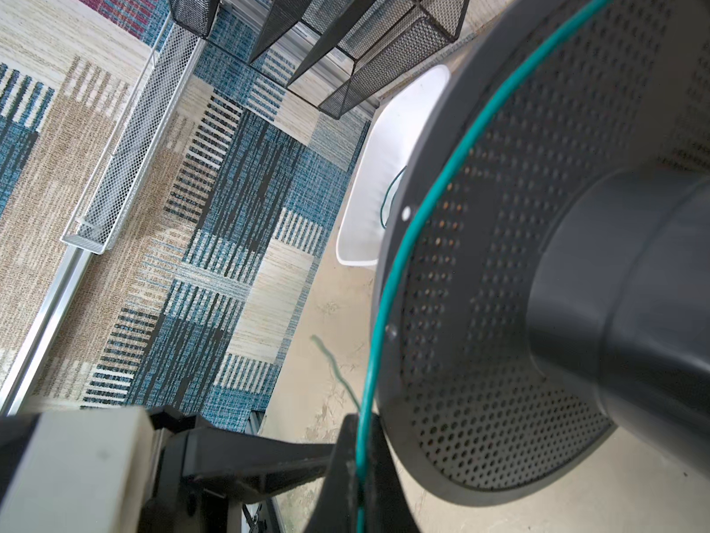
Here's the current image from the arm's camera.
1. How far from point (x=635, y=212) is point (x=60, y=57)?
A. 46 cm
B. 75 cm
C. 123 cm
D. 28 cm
B
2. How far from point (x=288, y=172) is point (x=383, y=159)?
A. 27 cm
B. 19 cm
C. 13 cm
A
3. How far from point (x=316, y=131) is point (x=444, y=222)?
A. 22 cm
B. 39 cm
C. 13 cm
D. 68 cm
D
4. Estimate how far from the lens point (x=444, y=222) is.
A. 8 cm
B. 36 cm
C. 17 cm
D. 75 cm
A
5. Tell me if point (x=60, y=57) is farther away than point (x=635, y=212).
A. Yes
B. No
A
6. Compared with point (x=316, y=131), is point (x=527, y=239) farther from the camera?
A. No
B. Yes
A
